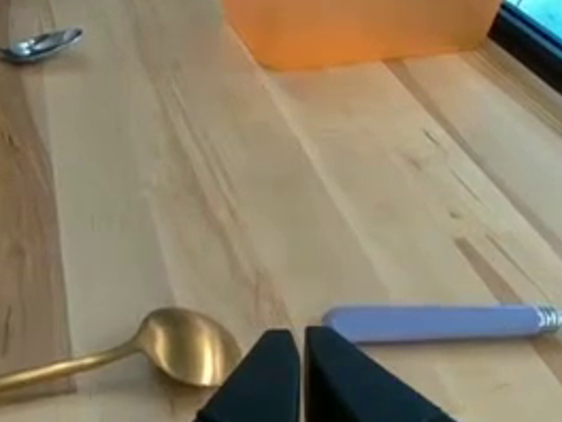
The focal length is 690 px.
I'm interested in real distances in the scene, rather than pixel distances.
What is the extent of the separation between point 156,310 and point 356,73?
24.4cm

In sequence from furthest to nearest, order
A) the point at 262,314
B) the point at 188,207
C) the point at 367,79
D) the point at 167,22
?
the point at 167,22
the point at 367,79
the point at 188,207
the point at 262,314

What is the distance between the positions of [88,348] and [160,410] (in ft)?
0.137

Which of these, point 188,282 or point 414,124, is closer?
point 188,282

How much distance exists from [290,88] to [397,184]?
0.368 feet

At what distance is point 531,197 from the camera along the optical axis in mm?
368

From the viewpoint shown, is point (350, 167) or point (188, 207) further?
point (350, 167)

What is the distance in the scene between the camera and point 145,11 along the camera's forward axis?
1.728 ft

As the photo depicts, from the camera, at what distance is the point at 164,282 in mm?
297

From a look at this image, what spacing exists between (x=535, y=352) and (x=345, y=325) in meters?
0.077

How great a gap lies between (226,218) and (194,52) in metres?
0.182

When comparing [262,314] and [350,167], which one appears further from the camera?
[350,167]

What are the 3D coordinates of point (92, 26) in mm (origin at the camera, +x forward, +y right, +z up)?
(500, -138, 134)

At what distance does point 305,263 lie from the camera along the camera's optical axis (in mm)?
314

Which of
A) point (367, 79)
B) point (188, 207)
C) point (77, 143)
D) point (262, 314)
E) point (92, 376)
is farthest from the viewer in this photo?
point (367, 79)

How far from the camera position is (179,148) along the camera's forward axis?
1.249ft

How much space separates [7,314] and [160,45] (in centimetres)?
26.1

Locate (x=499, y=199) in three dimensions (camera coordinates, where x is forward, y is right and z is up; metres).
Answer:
(0.364, 0.111, 0.006)

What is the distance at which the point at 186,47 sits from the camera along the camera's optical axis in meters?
0.481

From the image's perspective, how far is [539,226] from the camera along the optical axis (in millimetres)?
349

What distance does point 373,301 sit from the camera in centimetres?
29.9

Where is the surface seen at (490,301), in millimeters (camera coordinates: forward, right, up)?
(304, 90, -39)

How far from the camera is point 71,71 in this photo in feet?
1.450
